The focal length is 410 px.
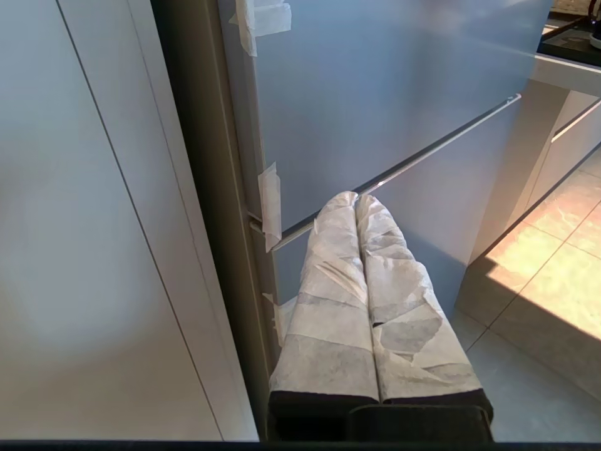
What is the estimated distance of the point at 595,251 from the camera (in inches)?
57.72

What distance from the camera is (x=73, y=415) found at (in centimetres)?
45.5

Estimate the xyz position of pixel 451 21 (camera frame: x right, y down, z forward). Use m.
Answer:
(0.177, -0.240, 0.473)

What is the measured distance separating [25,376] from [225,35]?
0.359m

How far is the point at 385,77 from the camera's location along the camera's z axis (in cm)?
43.3

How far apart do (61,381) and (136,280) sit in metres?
0.127

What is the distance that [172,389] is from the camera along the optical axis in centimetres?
55.8

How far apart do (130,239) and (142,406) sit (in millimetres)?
256

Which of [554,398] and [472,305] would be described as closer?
[554,398]

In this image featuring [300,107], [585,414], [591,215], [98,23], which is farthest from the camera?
[591,215]

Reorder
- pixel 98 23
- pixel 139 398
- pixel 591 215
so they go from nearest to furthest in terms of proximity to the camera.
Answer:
pixel 98 23 → pixel 139 398 → pixel 591 215

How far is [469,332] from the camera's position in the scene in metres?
1.233

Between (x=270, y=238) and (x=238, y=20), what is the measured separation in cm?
20.9

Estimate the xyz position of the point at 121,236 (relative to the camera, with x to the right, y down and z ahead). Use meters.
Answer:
(-0.169, 0.010, 0.393)

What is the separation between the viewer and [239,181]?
1.314 feet

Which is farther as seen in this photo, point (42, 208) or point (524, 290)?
point (524, 290)

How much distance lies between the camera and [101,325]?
0.425 meters

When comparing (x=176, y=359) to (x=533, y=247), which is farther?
(x=533, y=247)

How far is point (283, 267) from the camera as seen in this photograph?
0.465 metres

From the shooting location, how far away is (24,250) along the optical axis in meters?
0.336

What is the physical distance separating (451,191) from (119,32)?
578mm

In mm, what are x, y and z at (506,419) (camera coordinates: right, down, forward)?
(538, 506, 1033)

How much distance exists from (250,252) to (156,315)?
0.130m
